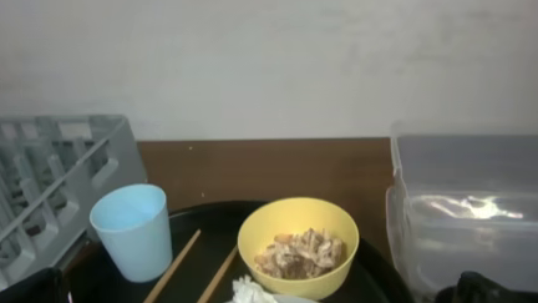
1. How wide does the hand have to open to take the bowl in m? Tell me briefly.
Something like 0.119 m.
